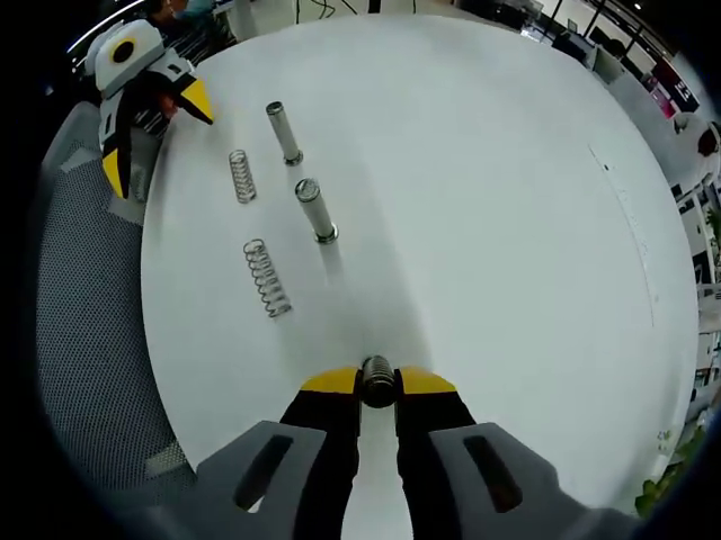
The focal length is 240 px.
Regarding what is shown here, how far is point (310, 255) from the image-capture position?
0.157 m

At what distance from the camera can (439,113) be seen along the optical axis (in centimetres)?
19.5

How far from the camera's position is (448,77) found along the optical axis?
0.216 m

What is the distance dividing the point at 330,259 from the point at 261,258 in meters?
0.050

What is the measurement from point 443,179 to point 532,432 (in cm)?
22.0

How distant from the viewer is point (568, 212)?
170 millimetres

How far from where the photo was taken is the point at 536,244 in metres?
0.161

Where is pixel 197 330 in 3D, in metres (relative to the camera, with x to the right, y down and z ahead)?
(-0.130, 0.047, 0.143)

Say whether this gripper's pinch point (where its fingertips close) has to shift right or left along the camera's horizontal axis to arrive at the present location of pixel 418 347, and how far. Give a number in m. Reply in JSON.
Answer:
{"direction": "right", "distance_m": 0.027}

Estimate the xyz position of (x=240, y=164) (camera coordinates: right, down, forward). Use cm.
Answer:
(-11.4, -9.2, 17.7)

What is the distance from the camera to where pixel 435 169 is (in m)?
0.176

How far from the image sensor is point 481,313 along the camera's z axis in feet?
0.483

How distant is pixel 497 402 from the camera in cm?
13.1

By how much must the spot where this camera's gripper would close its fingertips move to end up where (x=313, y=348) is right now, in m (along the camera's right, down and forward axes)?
(-0.039, -0.011, 0.017)

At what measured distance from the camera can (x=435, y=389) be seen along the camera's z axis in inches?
3.31

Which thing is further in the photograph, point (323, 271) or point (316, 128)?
point (316, 128)

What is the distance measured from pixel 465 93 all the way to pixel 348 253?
23.7 centimetres

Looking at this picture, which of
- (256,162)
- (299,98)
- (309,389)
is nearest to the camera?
(309,389)

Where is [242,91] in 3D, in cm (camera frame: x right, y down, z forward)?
(-16.2, -22.7, 21.2)

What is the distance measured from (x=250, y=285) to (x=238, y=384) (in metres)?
0.072

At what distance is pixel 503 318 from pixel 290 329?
5.70 inches

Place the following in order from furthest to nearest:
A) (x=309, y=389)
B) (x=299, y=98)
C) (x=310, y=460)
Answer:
(x=299, y=98), (x=309, y=389), (x=310, y=460)

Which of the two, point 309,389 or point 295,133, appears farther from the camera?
point 295,133

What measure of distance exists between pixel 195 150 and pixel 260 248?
165 millimetres

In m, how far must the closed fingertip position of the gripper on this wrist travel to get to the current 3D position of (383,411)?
0.030

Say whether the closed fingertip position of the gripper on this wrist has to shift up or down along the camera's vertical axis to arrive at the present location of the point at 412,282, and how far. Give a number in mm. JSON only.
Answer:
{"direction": "up", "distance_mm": 52}
